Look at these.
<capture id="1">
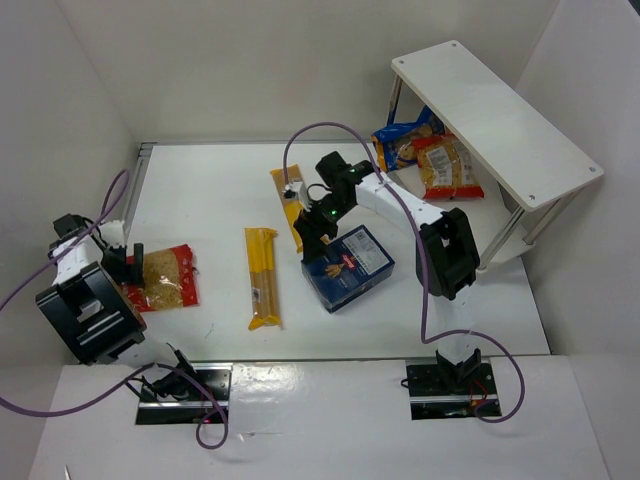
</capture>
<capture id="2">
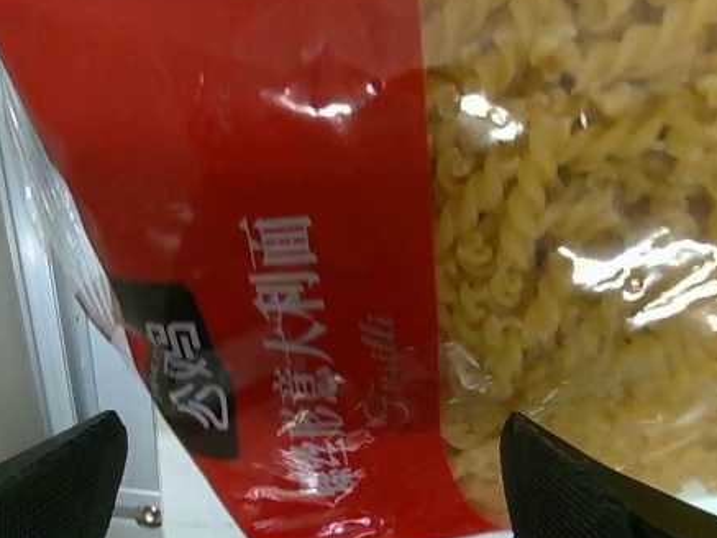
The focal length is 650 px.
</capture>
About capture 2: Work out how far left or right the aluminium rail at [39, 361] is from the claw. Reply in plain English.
0.094 m left or so.
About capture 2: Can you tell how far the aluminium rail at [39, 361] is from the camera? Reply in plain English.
It's 0.216 m away.
